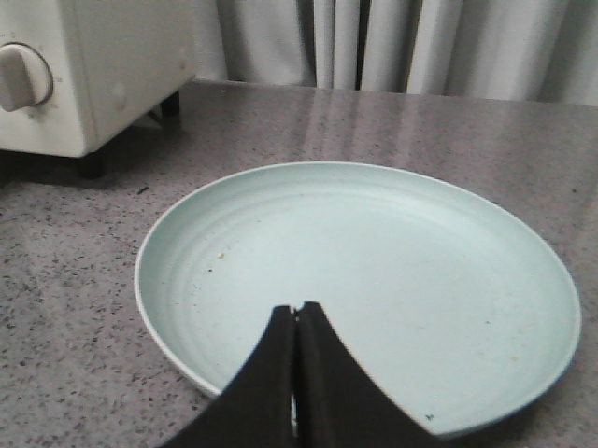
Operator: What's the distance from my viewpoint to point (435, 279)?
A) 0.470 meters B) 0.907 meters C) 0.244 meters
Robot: C)
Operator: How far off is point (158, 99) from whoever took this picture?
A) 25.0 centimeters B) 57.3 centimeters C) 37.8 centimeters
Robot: C)
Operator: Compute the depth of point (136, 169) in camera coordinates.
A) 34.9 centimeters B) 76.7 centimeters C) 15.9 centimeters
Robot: A)
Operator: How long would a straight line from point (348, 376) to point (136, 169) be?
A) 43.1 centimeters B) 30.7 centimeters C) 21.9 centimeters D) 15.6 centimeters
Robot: B)
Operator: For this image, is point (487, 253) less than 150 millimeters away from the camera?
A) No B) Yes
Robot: A)
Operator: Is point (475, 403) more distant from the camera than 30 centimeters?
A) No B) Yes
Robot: A)
